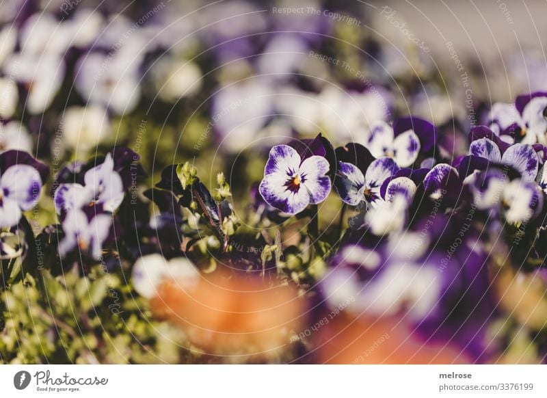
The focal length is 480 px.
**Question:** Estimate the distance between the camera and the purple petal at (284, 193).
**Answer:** 7.4 inches

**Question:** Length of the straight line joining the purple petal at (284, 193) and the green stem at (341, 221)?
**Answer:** 1.0 inches

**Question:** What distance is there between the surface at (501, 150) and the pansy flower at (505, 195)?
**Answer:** 0.7 inches

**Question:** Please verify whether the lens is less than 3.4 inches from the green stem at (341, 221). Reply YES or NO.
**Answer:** NO

